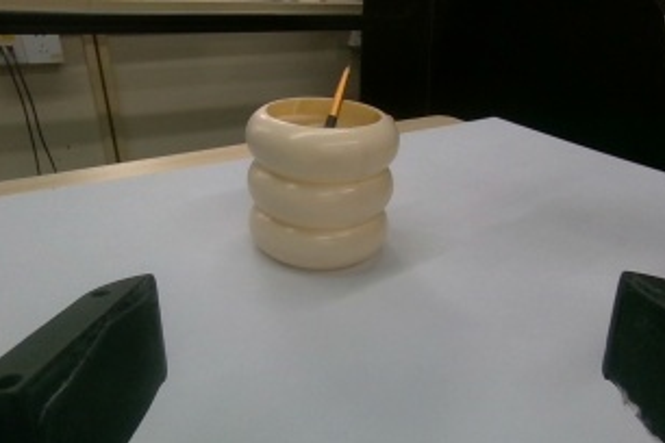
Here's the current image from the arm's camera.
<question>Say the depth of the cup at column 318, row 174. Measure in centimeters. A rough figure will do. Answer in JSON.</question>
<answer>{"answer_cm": 29}</answer>
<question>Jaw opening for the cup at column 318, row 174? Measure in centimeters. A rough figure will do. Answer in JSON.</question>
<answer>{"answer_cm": 10}</answer>
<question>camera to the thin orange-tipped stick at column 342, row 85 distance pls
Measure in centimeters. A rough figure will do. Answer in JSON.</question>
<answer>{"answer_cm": 34}</answer>
